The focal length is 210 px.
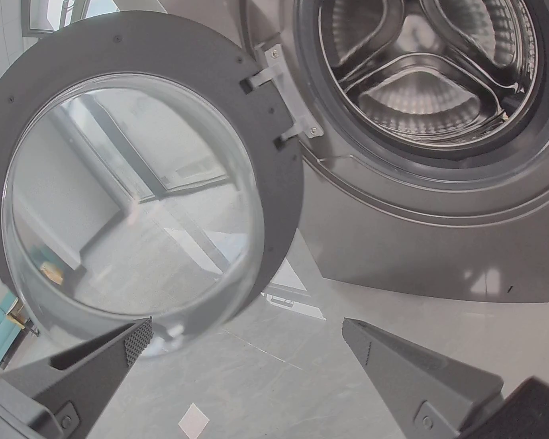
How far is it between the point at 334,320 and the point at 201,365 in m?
0.40

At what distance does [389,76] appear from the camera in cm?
39.4

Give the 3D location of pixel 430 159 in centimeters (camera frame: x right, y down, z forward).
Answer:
(22.0, -8.1, 25.3)

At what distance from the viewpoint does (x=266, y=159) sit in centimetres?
25.1

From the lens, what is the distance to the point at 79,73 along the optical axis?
128mm

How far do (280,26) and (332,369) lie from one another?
0.59m

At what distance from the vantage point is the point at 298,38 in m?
0.19

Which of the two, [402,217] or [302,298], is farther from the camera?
[302,298]

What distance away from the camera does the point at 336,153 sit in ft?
0.95

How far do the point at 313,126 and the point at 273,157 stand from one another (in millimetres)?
76

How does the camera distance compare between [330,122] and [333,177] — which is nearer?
[330,122]

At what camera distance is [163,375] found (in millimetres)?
518

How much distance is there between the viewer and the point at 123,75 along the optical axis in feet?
0.50

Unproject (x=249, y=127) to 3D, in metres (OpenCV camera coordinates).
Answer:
(-0.027, -0.107, 0.229)

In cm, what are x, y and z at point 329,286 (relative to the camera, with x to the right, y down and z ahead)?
(15.4, 18.2, 55.9)

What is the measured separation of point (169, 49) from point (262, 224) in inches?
9.46

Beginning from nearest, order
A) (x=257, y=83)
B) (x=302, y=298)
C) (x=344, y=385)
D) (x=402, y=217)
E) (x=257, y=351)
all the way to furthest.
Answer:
(x=257, y=83) < (x=402, y=217) < (x=344, y=385) < (x=257, y=351) < (x=302, y=298)

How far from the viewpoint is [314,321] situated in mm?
499

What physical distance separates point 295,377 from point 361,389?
149 millimetres

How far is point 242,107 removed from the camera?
8.54 inches

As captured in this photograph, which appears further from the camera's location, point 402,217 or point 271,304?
point 271,304

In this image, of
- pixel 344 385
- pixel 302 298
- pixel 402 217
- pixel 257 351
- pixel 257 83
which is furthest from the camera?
pixel 302 298

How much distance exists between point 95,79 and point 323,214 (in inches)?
15.51
